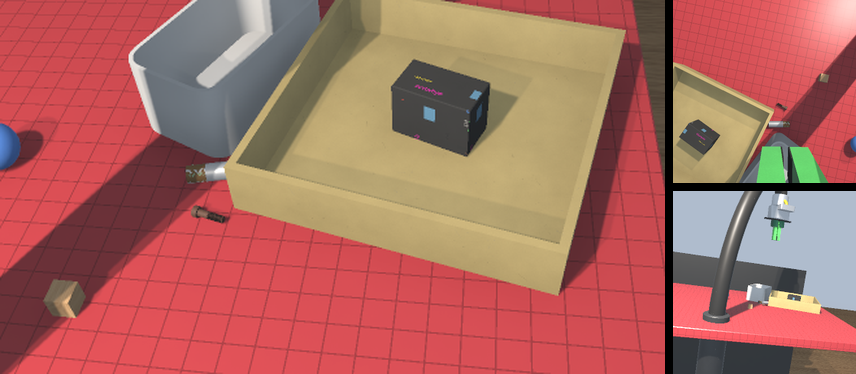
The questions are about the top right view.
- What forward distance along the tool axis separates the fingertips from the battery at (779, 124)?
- approximately 11.6 inches
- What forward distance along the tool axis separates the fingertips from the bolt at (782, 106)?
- approximately 11.9 inches
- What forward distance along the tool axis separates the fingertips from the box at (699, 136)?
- approximately 10.3 inches
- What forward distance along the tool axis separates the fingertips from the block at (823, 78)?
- approximately 11.4 inches
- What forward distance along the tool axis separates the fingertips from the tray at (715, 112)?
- approximately 12.2 inches
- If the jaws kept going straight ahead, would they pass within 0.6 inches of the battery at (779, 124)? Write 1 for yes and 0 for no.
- 0
